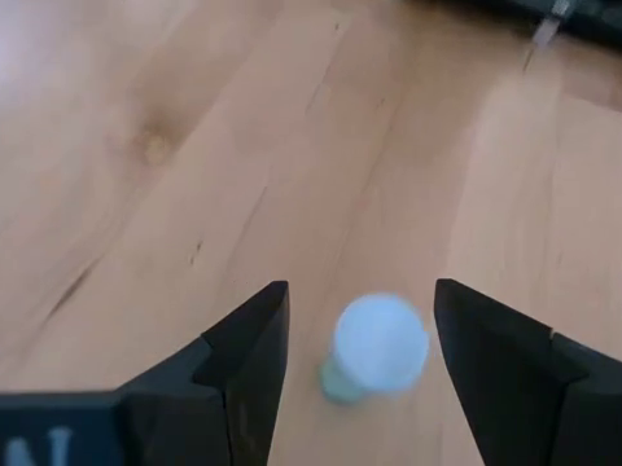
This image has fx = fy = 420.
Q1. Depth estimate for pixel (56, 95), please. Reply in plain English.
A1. Maybe 221 millimeters.

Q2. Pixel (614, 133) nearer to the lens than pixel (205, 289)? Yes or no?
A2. no

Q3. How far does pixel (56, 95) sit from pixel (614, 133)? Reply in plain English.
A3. Straight line: 322 millimeters.

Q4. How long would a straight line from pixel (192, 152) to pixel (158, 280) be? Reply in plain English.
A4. approx 69 millimeters

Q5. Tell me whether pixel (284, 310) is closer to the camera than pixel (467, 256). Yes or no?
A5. yes

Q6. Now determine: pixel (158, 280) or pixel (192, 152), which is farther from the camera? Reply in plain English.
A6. Pixel (192, 152), by depth.

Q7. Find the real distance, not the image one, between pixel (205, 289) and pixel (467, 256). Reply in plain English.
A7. Looks like 122 millimeters.

